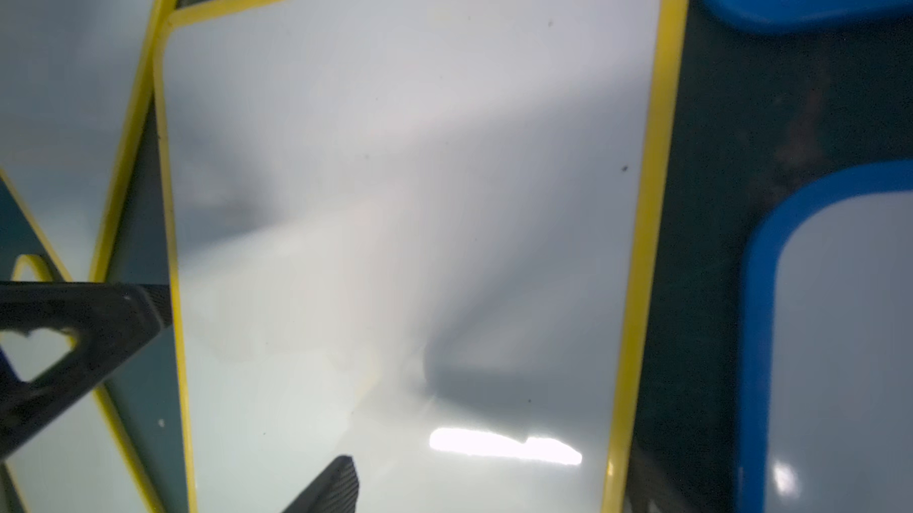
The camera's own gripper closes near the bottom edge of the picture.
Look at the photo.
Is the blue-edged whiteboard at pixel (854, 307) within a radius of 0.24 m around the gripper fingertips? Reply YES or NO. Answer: YES
